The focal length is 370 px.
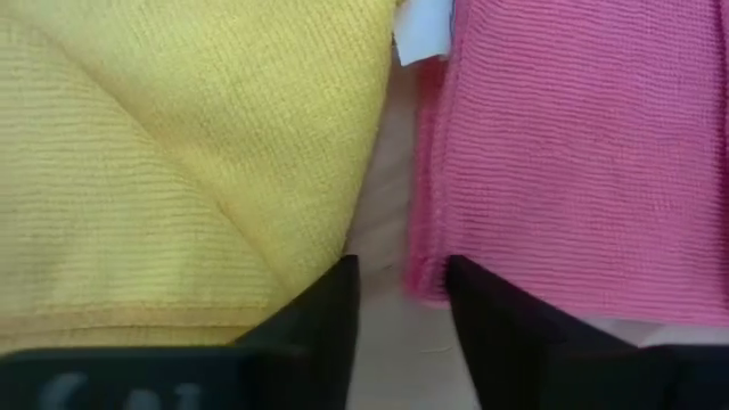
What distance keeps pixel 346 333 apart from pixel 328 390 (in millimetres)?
18

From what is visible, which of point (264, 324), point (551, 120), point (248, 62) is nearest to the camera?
point (264, 324)

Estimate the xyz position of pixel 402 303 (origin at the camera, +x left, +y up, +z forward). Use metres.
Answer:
(-0.010, -0.028, 0.108)

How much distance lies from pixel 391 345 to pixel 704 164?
118 mm

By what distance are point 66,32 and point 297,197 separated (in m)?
0.064

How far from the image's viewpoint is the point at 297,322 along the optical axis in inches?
2.59

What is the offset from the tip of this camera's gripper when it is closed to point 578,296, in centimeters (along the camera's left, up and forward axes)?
(-5.4, -0.8, 0.2)

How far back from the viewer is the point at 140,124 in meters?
0.087

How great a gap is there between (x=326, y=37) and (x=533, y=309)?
0.247 ft

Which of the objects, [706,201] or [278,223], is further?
[706,201]

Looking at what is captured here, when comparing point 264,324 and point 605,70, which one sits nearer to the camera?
point 264,324

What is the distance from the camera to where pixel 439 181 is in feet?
0.338

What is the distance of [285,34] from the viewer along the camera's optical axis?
0.088 meters

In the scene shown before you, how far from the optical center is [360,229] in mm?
107

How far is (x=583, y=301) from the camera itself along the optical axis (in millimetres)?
112

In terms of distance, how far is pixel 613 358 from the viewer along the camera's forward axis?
44 millimetres

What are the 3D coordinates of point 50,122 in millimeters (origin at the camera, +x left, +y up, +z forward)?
(71, 19, 81)

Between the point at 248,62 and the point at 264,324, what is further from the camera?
the point at 248,62

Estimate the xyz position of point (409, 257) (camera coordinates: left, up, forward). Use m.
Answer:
(-0.012, -0.014, 0.108)

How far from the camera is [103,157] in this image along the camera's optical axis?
8.3cm

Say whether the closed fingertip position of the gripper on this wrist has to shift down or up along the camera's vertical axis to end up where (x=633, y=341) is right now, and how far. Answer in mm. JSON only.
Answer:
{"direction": "down", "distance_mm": 24}

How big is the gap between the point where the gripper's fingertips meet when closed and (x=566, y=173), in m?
0.059

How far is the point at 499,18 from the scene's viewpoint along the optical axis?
4.23 inches

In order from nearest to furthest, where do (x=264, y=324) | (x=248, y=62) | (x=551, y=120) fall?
(x=264, y=324) → (x=248, y=62) → (x=551, y=120)

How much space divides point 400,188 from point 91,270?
0.259 feet

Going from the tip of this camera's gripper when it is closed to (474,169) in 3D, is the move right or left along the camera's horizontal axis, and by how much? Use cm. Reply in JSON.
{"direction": "right", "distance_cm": 2.1}

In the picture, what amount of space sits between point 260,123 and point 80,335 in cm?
6.2
